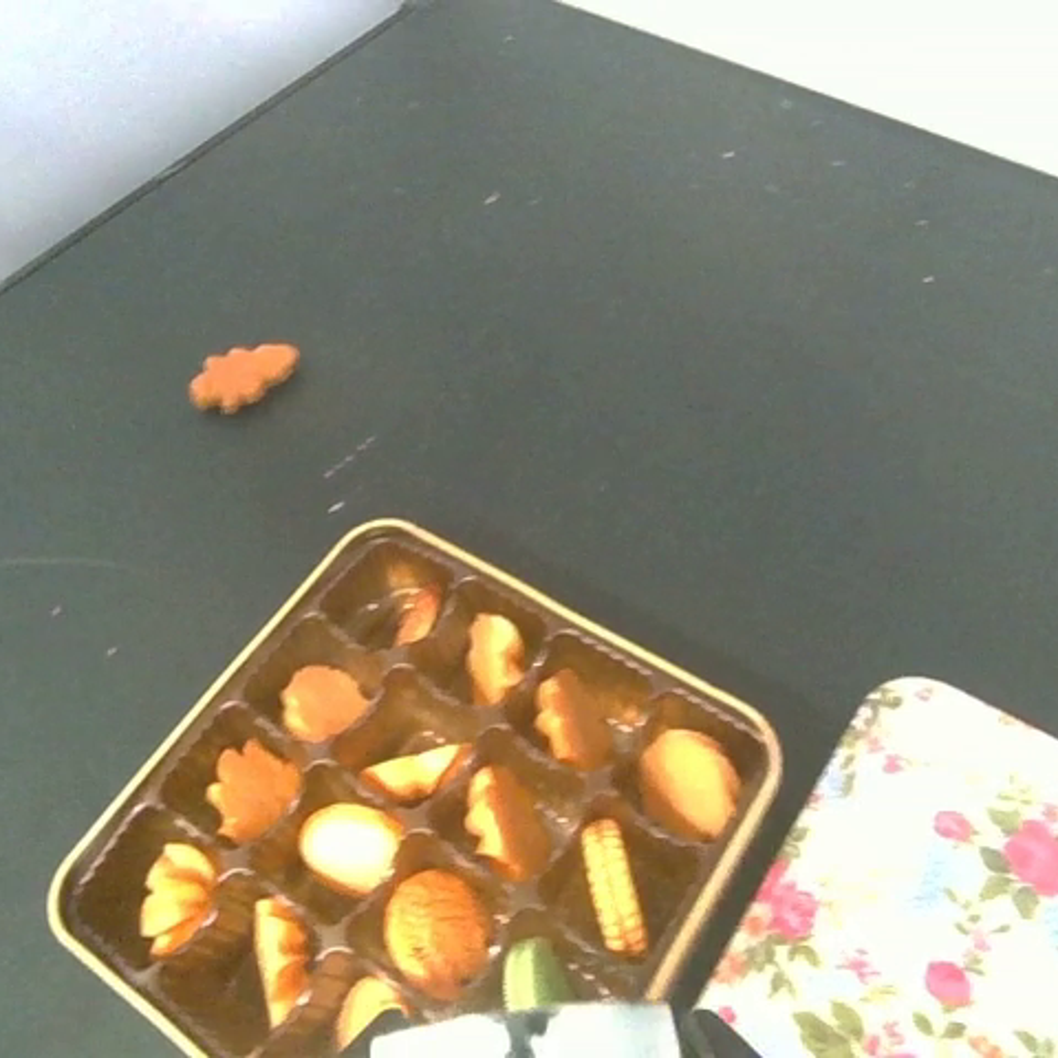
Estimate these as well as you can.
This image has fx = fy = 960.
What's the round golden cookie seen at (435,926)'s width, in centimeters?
Approximately 3.8cm.

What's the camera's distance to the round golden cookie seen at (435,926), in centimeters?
Maybe 30.8cm.

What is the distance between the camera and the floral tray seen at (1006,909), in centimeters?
Close to 32.4cm.

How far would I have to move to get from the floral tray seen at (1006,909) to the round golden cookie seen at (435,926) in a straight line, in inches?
The distance is about 7.7in.

